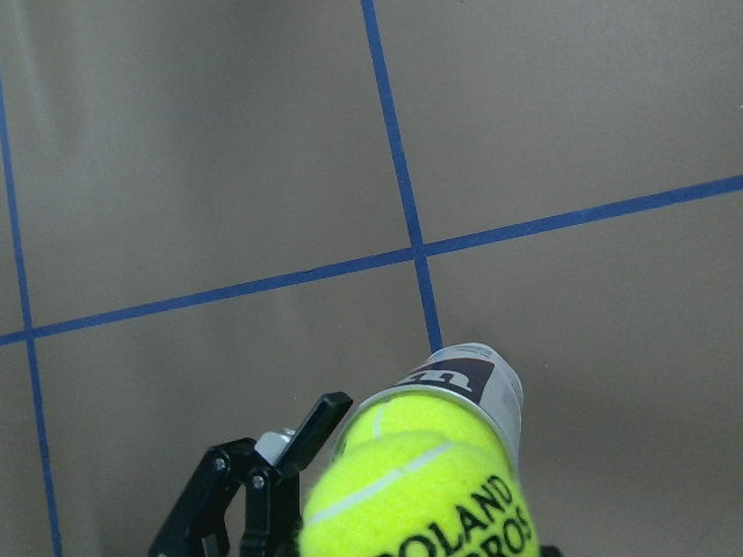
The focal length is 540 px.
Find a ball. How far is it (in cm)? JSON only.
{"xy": [411, 493], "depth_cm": 11.9}
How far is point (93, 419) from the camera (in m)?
0.509
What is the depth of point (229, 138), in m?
0.473
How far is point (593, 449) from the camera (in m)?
0.387
